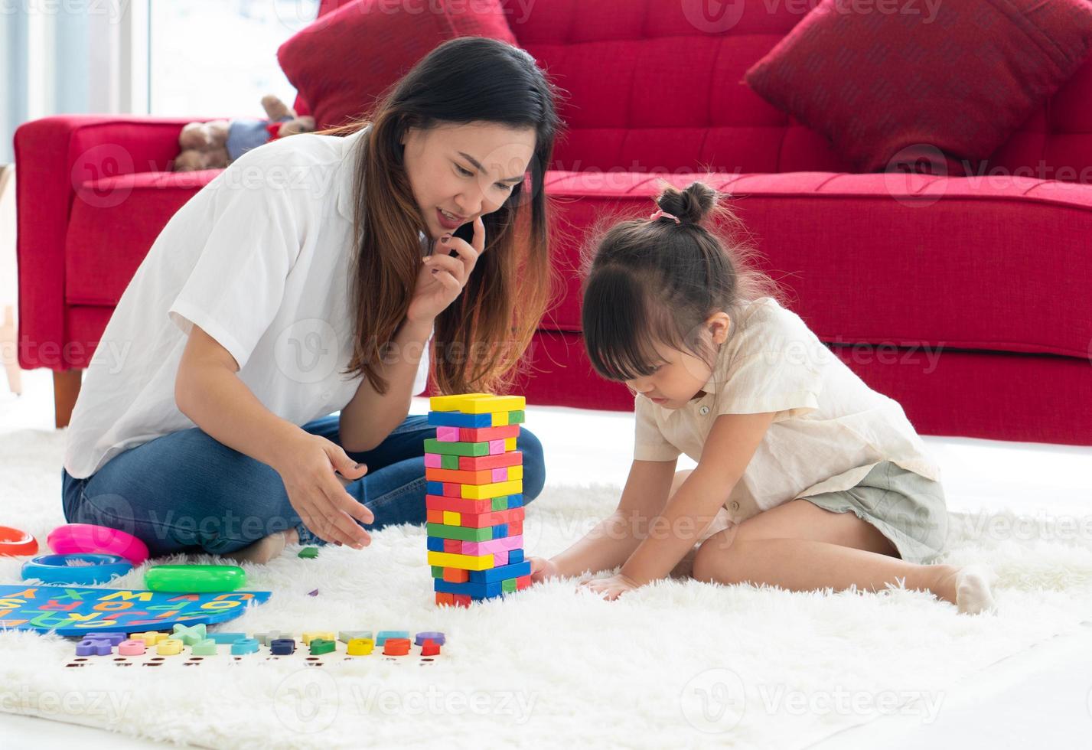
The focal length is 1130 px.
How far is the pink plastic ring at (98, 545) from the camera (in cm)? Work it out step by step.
Endpoints: (47, 536), (148, 550)
Actual size ≈ 11.4 cm
Size in the image = √((148 − 47)² + (550 − 536)²) = 102 px
Distance from the camera = focal length × actual size ÷ size in the image = 1130 × 11.4 ÷ 102 = 126.3 cm
